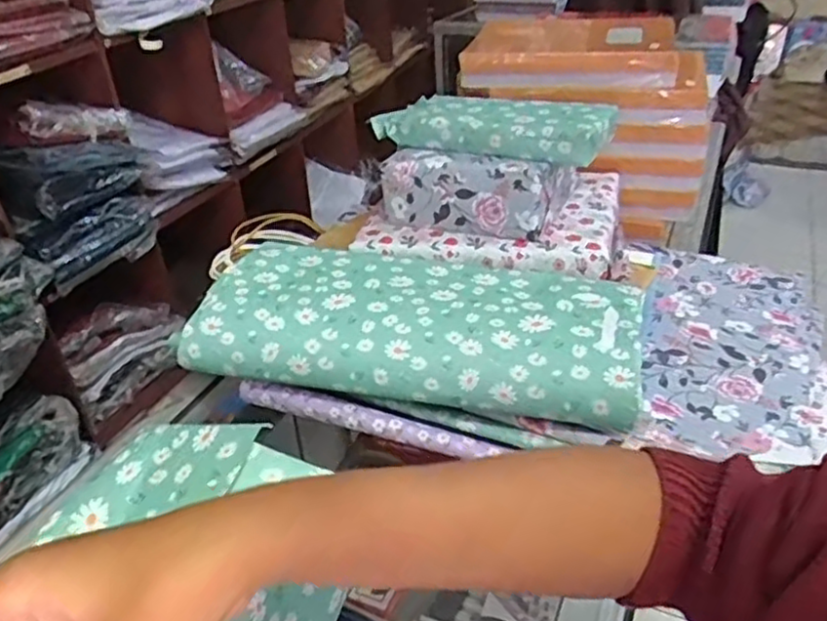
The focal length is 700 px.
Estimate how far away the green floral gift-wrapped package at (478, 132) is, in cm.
61.7
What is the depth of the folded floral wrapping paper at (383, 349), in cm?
53.3
